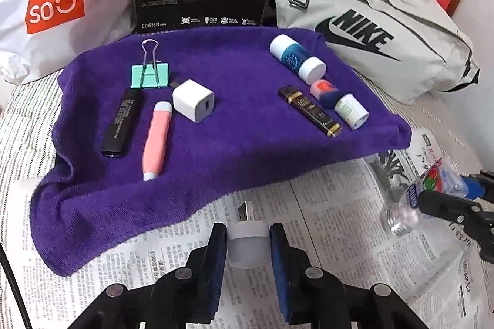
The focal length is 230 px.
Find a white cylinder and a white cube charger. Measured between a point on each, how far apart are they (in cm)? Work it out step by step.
White cylinder: at (348, 108), depth ≈ 22.5 cm
White cube charger: at (192, 99), depth ≈ 18.4 cm
Difference across the image ≈ 15.9 cm
Depth difference = 22.5 − 18.4 = 4.1 cm
Straight-line distance = √(difference across the image² + depth difference²) = √(15.9² + 4.1²) = 16.4 cm
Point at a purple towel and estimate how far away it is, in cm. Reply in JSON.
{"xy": [93, 202], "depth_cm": 11.8}
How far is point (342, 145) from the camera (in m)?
0.183
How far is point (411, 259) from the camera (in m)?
0.170
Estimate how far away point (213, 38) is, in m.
0.256
